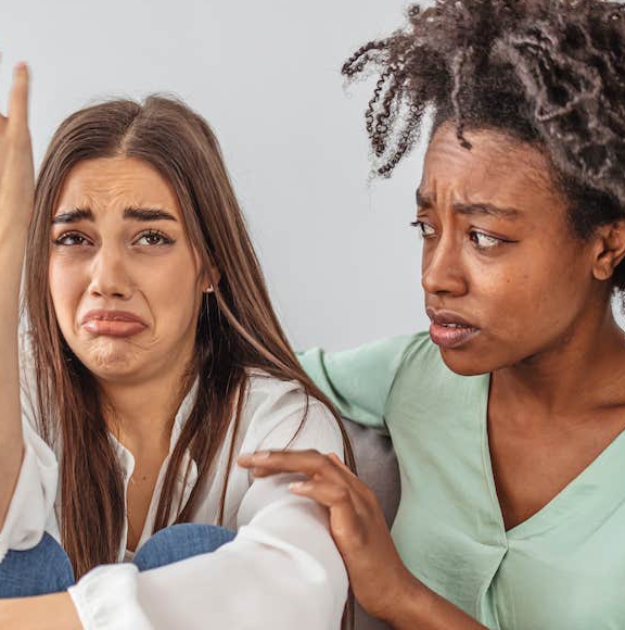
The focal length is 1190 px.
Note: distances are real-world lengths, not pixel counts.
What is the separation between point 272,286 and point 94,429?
63 centimetres

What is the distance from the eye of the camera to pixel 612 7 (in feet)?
3.99

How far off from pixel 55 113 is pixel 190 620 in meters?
1.15

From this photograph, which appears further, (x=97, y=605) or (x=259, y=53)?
(x=259, y=53)

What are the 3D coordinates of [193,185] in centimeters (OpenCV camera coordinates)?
(-13, -15, 135)

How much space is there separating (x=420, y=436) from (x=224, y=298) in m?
0.28

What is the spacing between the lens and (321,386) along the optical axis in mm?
1511

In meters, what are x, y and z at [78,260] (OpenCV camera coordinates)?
(-0.26, -0.06, 1.30)

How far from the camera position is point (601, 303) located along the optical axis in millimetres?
1296

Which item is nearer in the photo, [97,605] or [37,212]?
[97,605]

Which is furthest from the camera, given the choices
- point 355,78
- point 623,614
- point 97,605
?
point 355,78

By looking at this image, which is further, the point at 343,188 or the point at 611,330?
the point at 343,188

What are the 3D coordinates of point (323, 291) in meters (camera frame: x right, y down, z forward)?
(0.02, -0.04, 1.92)

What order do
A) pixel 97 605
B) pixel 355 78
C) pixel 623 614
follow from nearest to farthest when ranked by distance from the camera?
pixel 97 605 < pixel 623 614 < pixel 355 78

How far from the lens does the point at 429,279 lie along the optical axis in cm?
120

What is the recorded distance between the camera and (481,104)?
3.96 ft

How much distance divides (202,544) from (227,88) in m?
0.99

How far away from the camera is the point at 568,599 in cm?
121

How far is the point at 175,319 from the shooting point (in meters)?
1.31

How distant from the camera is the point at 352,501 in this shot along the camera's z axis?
1132 millimetres

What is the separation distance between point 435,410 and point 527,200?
0.33m

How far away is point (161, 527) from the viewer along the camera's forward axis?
4.36ft

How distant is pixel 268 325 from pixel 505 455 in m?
0.31
